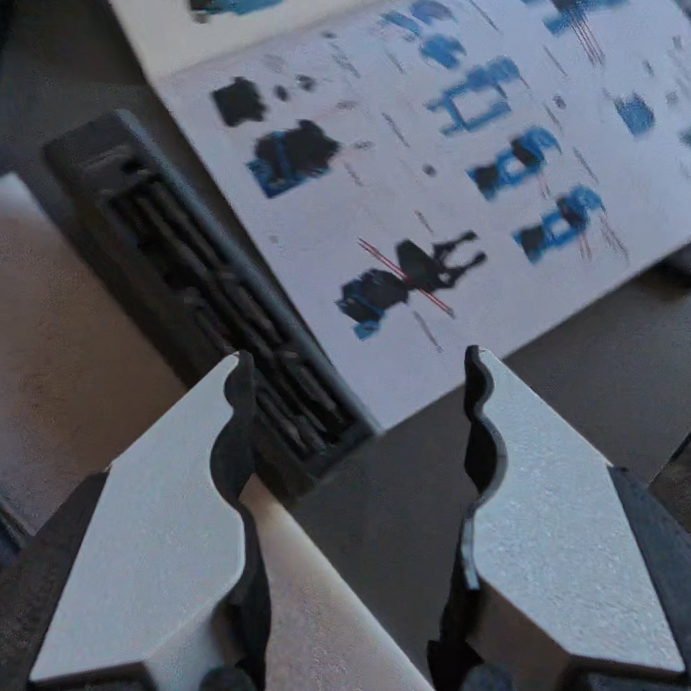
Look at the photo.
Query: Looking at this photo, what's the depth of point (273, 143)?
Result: Roughly 267 mm.
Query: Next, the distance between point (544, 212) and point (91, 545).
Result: Around 255 mm.
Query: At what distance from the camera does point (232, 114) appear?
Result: Close to 271 mm.
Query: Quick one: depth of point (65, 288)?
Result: Looks like 228 mm.
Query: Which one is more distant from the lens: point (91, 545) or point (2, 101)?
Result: The farther one is point (2, 101).
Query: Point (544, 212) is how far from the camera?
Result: It's about 266 mm away.
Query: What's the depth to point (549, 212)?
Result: Looks like 266 mm.
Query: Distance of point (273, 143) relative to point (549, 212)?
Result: ~143 mm
